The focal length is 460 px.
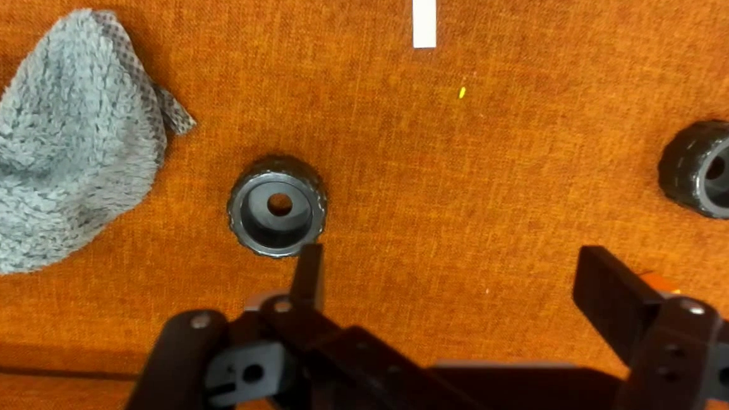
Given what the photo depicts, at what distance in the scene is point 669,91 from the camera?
291 mm

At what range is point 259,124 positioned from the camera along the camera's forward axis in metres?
0.29

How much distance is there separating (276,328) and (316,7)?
0.22 metres

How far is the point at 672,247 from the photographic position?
1.070 feet

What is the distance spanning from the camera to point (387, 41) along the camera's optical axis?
27.8cm

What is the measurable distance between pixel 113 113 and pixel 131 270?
0.13 metres

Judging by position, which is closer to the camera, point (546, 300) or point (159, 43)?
point (159, 43)

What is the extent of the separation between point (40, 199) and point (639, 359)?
0.849 feet

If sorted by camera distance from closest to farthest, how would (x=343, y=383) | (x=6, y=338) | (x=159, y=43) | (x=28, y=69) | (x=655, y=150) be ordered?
(x=343, y=383), (x=28, y=69), (x=159, y=43), (x=655, y=150), (x=6, y=338)

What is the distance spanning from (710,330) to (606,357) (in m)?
0.29

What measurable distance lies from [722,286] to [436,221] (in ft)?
0.72

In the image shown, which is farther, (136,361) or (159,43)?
(136,361)

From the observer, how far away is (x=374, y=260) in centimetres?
32.1

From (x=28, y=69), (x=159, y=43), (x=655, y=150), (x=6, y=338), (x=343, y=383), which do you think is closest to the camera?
(x=343, y=383)

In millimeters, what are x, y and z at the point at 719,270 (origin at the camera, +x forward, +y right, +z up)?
(333, 256, -47)

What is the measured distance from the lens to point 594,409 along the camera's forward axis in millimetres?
84

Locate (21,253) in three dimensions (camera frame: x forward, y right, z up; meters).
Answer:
(0.239, -0.176, -0.025)

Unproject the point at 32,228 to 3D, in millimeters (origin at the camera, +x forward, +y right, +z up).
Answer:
(236, -168, -12)

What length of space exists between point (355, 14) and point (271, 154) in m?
0.10

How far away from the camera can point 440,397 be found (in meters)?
0.08

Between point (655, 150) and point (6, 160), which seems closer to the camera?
point (6, 160)

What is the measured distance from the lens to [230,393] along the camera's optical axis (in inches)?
4.43

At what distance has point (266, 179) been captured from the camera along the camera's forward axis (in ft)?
0.90
